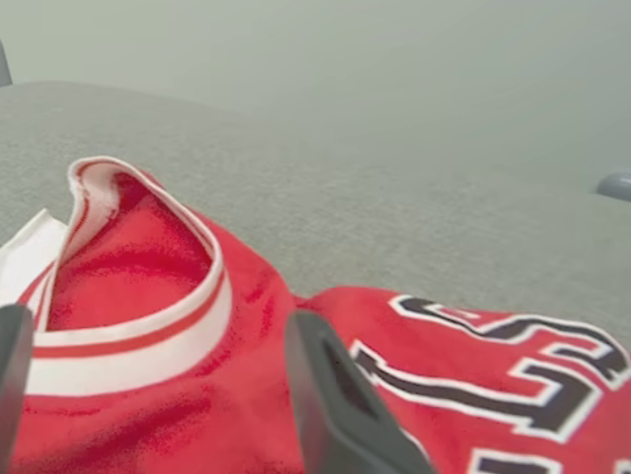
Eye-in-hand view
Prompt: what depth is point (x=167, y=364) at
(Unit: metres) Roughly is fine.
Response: It's roughly 0.17 m from the lens.

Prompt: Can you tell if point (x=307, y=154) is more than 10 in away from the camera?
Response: yep

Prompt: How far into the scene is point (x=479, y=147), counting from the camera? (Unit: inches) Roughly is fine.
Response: It's about 28 in away.

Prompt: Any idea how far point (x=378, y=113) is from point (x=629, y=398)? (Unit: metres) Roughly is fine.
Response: Roughly 0.59 m in a straight line.

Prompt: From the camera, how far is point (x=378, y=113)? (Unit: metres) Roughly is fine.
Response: About 0.76 m.

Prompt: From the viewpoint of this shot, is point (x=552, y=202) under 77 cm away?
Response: yep

